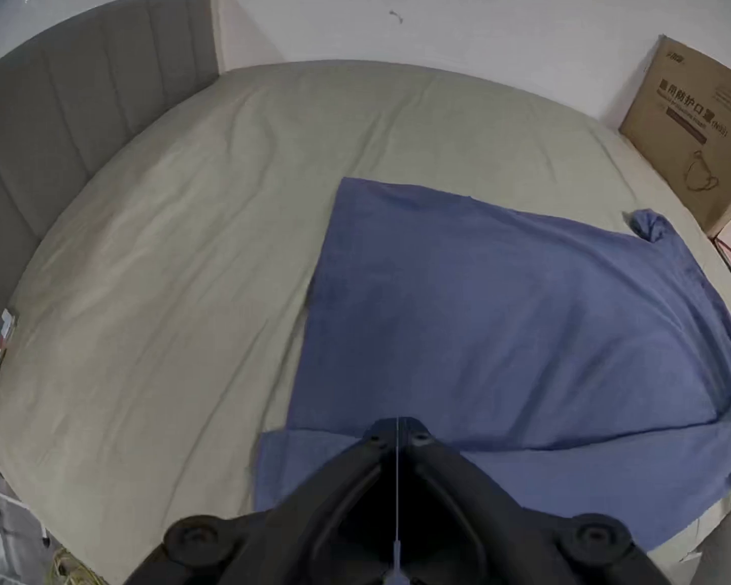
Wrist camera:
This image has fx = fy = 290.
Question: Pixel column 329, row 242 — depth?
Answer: around 260 mm

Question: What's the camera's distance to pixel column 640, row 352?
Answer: around 196 mm

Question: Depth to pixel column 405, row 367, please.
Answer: around 195 mm

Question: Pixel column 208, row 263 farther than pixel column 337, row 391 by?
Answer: around 61 mm

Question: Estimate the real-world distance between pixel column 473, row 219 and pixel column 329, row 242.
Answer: around 152 mm

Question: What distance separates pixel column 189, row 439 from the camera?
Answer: around 160 mm

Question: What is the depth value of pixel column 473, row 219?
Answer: around 287 mm

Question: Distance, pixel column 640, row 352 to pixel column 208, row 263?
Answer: around 432 mm

